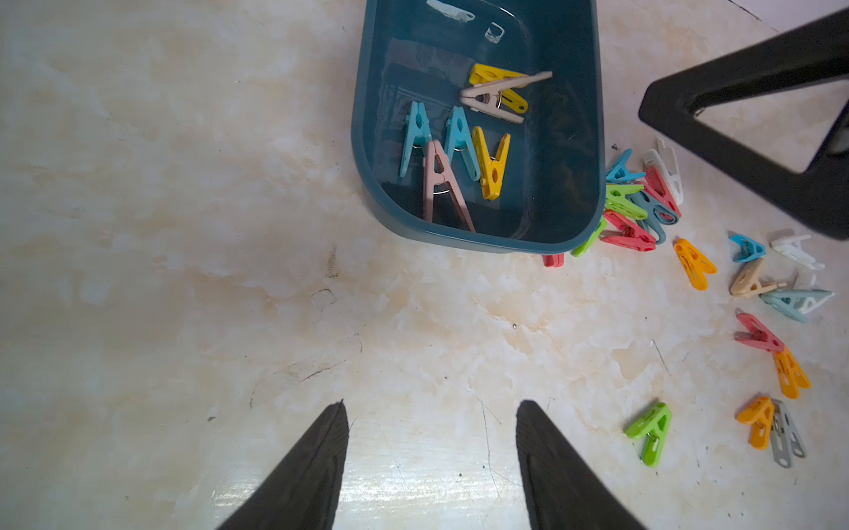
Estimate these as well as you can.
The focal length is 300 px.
If a zoomed-in crop is centered on the green clothespin at [652, 425] and I want it on the yellow clothespin at [491, 164] instead, which way do I slide the crop, right or left?

left

Picture this frame reflected across its horizontal center line. On which side of the green clothespin at [652, 425], left or right, does the yellow clothespin at [491, 164] land?

left

